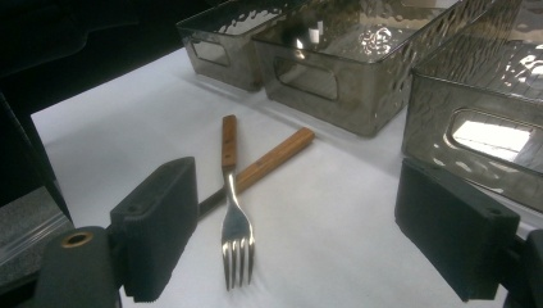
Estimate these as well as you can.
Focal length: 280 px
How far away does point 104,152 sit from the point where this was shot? About 33.1 cm
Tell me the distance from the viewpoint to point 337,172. About 24.0 cm
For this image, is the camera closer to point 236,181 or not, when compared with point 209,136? Yes
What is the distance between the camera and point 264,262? About 19.2 cm
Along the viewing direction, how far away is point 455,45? About 22.4 cm
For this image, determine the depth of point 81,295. About 4.6 cm
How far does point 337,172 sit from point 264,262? About 9.8 cm
